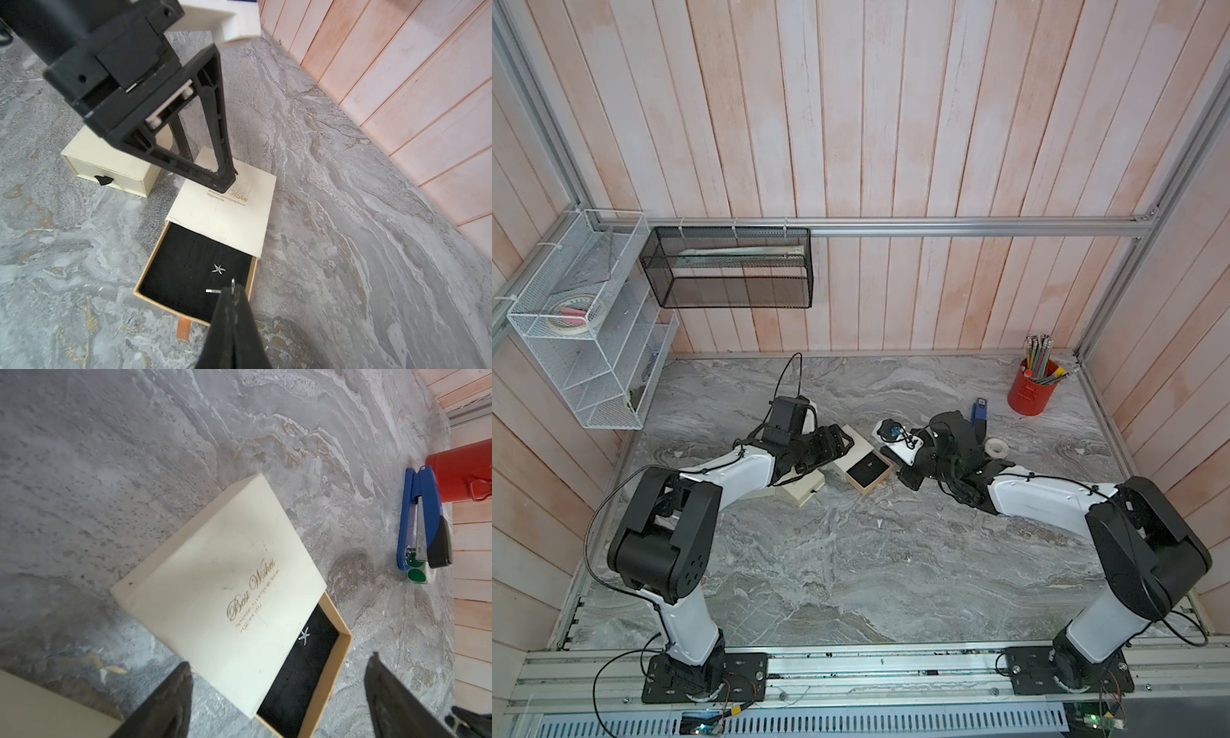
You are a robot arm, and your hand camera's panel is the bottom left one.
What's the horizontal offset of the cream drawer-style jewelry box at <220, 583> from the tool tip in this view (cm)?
left by 2.9 cm
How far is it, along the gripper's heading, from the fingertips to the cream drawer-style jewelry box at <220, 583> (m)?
0.030 m
